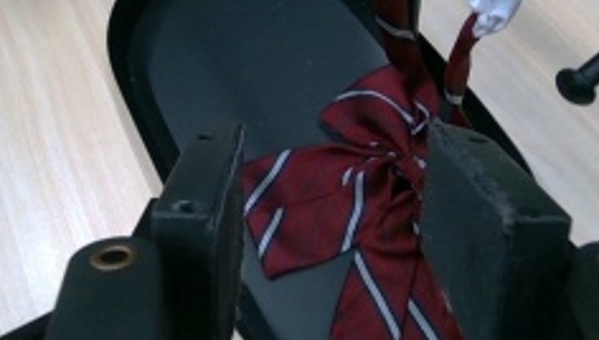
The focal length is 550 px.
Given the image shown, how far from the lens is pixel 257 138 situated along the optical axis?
0.307 meters

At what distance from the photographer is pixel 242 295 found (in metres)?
0.277

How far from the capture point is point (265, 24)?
33.7 cm

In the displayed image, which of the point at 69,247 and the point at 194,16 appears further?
the point at 194,16

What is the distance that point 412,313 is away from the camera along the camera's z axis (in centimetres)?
25.8

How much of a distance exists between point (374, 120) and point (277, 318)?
10.7cm

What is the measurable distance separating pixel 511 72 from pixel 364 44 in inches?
3.31

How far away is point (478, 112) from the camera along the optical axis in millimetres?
273

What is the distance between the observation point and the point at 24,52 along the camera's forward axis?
1.160 feet

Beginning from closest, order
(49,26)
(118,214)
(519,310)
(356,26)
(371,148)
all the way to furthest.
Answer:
(519,310), (371,148), (118,214), (356,26), (49,26)

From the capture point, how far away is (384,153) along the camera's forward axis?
272 mm

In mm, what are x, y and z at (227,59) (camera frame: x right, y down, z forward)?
(-44, -67, 330)

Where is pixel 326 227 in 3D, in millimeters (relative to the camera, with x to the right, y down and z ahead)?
(13, 28, 282)

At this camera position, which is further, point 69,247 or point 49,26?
point 49,26

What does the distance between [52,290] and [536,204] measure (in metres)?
0.274

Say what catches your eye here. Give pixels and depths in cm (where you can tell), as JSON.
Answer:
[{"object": "black oval tray", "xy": [163, 74], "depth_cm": 33.1}, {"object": "dark red striped bow tie", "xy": [366, 201]}]

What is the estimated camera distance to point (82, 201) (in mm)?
307

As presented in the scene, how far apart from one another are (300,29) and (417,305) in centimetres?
17.3
